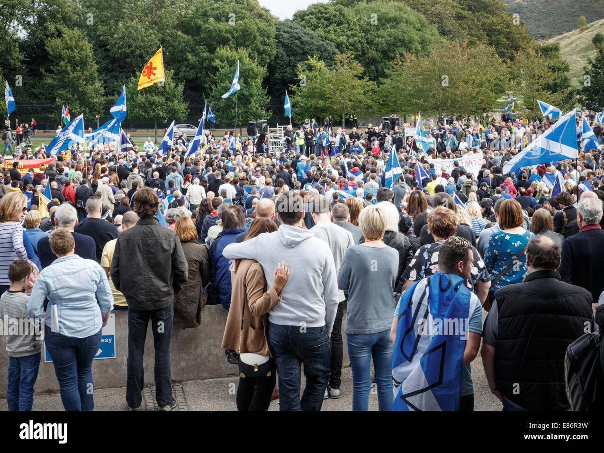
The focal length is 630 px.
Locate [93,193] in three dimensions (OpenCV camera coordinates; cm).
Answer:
(-455, -73, 1375)

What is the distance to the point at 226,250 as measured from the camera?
14.6 ft

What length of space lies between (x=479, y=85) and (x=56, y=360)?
40.1 meters

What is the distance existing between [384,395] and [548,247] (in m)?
1.90

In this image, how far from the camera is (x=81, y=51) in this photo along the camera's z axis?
156 ft

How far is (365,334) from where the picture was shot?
15.8 feet

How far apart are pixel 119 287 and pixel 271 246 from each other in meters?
1.76

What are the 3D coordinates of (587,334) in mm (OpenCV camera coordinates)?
(1475, 557, 3254)

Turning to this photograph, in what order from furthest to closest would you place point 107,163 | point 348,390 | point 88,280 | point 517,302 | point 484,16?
point 484,16, point 107,163, point 348,390, point 88,280, point 517,302

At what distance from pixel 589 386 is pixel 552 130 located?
7.38m

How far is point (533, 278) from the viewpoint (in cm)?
389

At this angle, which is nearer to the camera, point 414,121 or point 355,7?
point 414,121

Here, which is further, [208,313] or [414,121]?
[414,121]

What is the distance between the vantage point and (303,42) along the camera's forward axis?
5538cm

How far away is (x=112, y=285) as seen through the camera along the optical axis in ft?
20.2

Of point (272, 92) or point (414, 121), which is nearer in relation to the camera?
point (414, 121)

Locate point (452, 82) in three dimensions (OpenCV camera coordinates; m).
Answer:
(9.68, -9.29, 40.63)

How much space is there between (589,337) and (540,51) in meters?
58.0

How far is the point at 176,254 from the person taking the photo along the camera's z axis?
18.0ft

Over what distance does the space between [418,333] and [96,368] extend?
352 centimetres

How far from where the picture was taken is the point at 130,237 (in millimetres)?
5332

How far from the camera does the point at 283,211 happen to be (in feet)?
14.4

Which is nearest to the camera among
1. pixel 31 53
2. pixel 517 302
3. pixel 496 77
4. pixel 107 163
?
pixel 517 302
